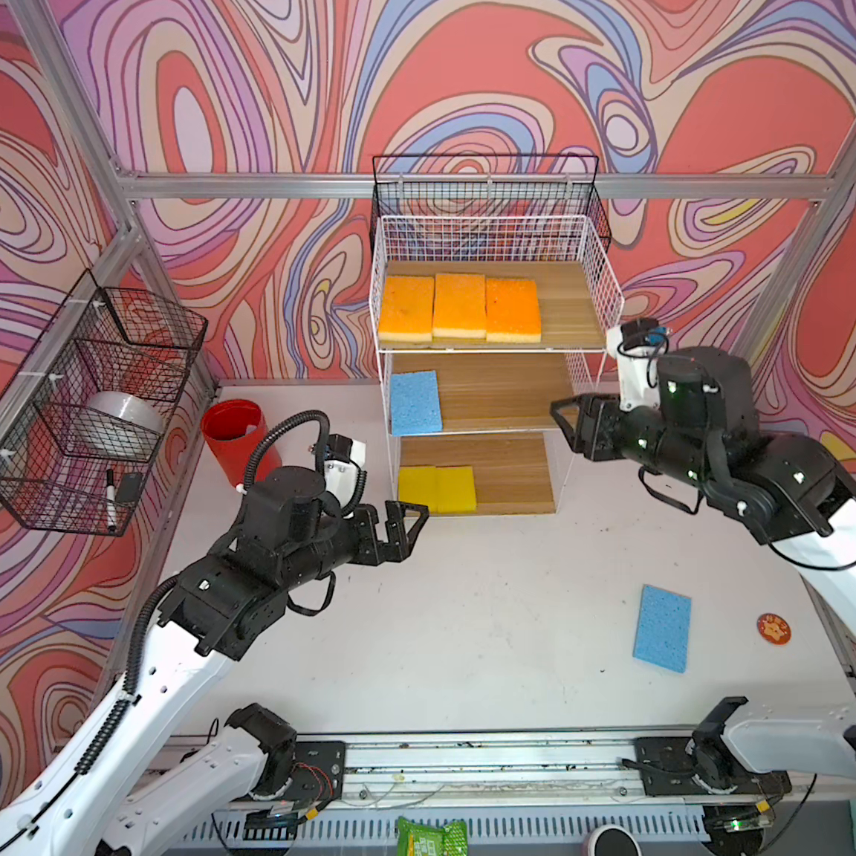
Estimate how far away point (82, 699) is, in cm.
82.3
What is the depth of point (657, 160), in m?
0.929
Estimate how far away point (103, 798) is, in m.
0.395
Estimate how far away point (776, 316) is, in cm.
112.6
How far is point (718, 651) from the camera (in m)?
0.853
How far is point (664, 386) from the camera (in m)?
0.467
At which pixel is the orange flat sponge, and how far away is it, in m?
(406, 313), 0.707 m
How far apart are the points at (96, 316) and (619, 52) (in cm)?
88.1
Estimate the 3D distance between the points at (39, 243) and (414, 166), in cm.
57.5
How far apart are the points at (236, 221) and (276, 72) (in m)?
0.260
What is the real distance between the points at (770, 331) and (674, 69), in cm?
57.4
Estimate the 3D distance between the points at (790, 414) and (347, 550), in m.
0.938
